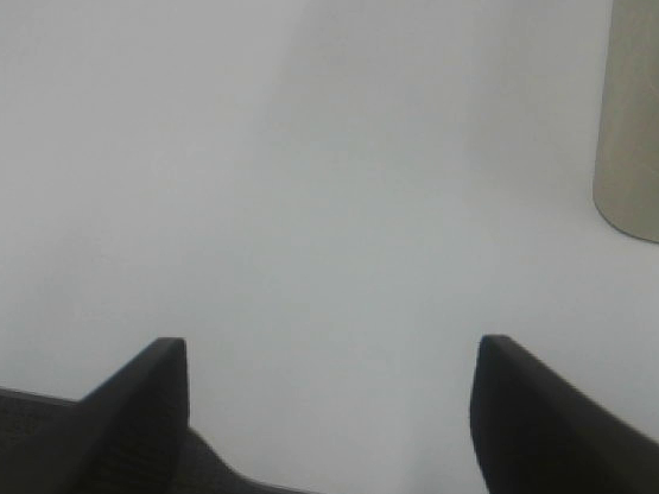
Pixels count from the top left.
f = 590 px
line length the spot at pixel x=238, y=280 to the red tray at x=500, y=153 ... No red tray visible.
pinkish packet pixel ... Not in this picture.
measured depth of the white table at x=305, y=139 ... 428 mm.
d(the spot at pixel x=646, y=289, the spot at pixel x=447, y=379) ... 137 mm.
